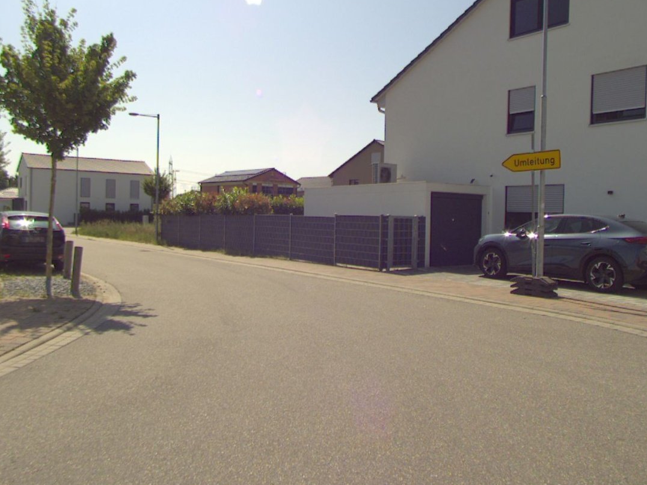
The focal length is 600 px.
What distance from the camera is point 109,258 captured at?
1969cm

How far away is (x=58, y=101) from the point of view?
36.4 feet

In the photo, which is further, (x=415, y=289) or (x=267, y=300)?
(x=415, y=289)

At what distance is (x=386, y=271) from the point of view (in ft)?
50.9

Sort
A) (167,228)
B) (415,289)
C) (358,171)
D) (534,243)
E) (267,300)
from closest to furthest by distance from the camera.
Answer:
(267,300), (415,289), (534,243), (167,228), (358,171)

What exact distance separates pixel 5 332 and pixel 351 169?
59.3 metres

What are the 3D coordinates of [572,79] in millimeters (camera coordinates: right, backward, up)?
(6928, -16950, 4398)

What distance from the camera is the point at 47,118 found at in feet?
38.0

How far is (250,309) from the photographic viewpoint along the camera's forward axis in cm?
982

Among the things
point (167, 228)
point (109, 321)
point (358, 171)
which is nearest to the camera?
point (109, 321)

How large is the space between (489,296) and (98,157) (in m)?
67.6

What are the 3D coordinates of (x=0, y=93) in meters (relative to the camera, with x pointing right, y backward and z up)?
(-6.45, -11.51, 2.87)

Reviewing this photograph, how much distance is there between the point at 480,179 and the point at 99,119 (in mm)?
12116

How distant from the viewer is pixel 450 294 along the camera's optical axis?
11830mm

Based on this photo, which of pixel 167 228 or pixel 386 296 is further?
pixel 167 228

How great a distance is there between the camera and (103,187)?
67278 mm

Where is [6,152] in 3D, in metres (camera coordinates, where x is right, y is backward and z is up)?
(-15.78, -28.79, 4.32)

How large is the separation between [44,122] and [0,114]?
33.8 inches

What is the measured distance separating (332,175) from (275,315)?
59194 mm

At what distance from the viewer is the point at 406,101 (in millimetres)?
21954

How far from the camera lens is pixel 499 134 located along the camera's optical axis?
18.8 metres

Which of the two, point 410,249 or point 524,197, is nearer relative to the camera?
point 410,249

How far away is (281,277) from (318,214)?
694 cm
